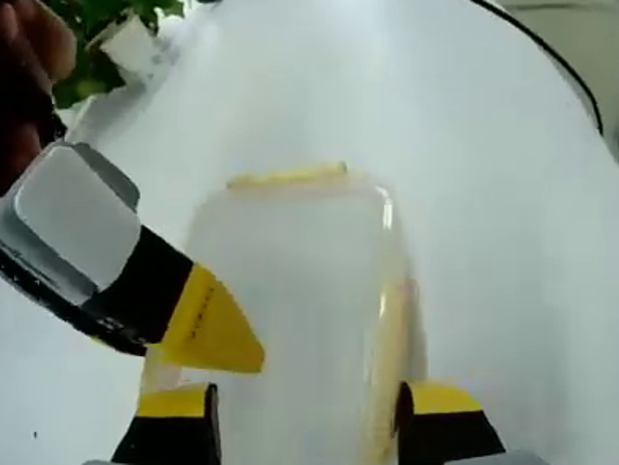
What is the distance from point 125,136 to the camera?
427mm

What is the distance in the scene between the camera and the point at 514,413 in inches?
5.16

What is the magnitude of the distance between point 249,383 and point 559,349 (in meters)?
0.186

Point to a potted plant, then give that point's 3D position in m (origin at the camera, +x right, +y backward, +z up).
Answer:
(111,2), at (-0.300, -0.351, 0.352)

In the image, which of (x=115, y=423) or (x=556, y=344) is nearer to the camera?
(x=556, y=344)

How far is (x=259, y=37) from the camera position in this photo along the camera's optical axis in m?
0.399

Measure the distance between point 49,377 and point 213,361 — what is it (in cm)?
37.2

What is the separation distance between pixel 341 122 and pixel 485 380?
217mm

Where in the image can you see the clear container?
(292, 357)

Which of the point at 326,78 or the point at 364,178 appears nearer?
the point at 364,178

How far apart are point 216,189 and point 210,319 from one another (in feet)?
0.704

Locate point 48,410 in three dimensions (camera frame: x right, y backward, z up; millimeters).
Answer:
(-311, -263, -215)

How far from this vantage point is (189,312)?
0.271 feet

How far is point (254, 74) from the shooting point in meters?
0.352

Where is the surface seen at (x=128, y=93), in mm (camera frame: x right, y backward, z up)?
(-333, -514, 257)

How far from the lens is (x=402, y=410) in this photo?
0.294 feet

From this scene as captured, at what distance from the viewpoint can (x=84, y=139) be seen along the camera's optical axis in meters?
0.519

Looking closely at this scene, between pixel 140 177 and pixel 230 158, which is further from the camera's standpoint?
pixel 140 177

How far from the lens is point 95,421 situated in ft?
0.758
